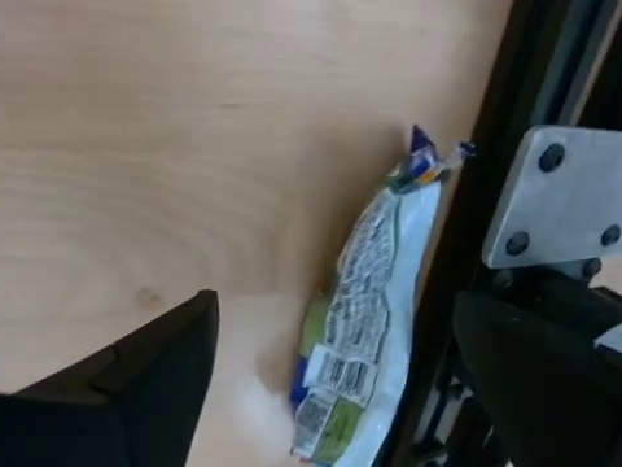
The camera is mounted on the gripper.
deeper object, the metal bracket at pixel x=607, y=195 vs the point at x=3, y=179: The metal bracket at pixel x=607, y=195.
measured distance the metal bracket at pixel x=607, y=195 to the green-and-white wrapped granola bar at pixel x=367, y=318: 4 in.
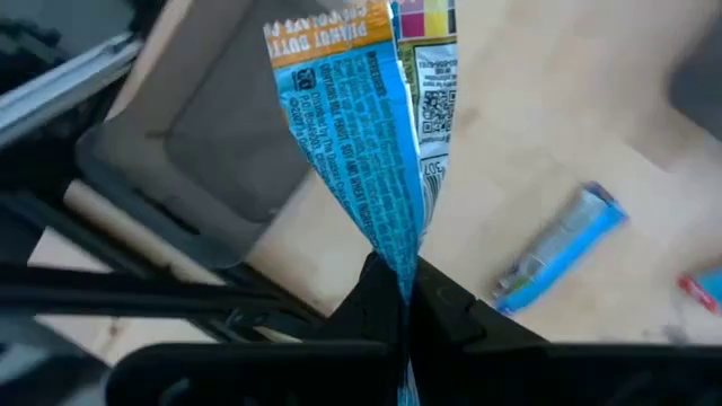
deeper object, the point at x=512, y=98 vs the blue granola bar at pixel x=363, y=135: The point at x=512, y=98.
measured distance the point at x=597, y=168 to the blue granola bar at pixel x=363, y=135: 12 in.
